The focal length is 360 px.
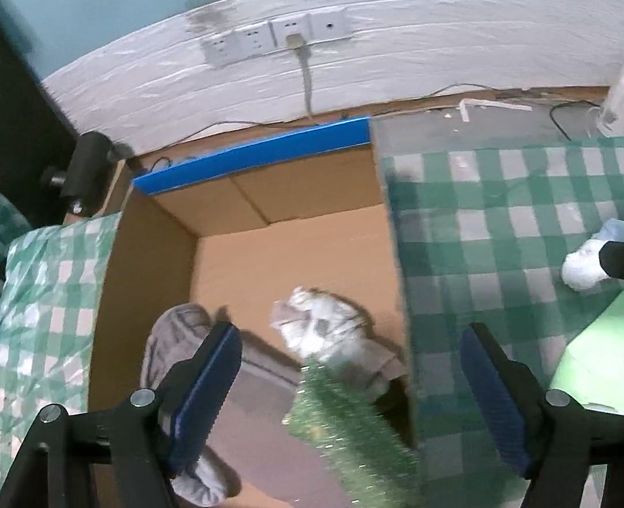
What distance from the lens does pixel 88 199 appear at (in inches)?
30.44

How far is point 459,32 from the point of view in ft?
2.162

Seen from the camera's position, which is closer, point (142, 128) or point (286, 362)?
point (286, 362)

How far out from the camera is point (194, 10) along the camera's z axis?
60.0 cm

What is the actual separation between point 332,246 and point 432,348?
0.416ft

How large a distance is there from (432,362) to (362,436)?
12.8 centimetres

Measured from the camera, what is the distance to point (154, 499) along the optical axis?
0.049m

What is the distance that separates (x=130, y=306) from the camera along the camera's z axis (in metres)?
0.269

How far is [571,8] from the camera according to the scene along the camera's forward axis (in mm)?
536

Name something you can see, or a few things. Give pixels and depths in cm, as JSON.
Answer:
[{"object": "checked tablecloth", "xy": [490, 235], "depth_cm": 30.7}, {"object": "cardboard box", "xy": [149, 304], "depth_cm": 29.0}, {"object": "crumpled white cloth", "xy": [320, 325], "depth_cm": 24.4}, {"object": "grey garment", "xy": [259, 420], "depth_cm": 23.2}]

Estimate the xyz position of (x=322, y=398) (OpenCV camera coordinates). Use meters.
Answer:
(0.004, 0.080, 0.186)

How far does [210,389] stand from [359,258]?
0.773ft

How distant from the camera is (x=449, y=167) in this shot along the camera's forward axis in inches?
13.14

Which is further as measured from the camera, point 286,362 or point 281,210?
point 281,210

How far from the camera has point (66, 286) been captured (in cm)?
39.8

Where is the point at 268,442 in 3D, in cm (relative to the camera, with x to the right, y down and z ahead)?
(-3.4, 13.4, 22.6)

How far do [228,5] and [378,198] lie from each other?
0.603m
